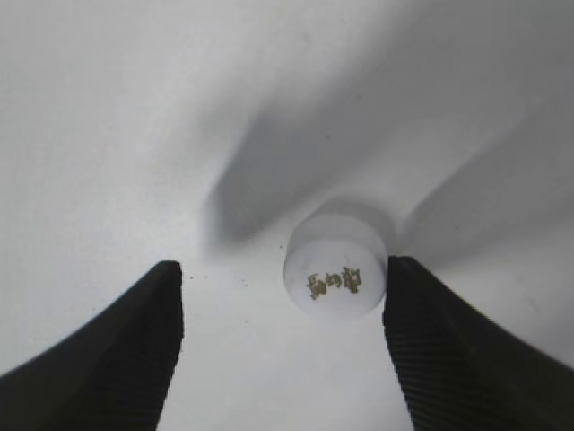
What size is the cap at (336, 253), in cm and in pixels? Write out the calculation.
True size: about 2.6 cm
Endpoints: (333, 317), (338, 212)
Apparent size = sqrt((338 - 333)^2 + (317 - 212)^2) = 105 px
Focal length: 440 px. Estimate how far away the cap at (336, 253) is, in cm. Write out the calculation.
Distance from the camera = focal length * true size / apparent size = 440 * 2.6 / 105 = 10.9 cm
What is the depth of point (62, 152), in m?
0.115
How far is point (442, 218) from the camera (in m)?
0.106
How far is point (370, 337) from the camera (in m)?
0.122
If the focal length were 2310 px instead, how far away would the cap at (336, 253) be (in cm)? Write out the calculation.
Distance from the camera = focal length * true size / apparent size = 2310 * 2.6 / 105 = 57.2 cm
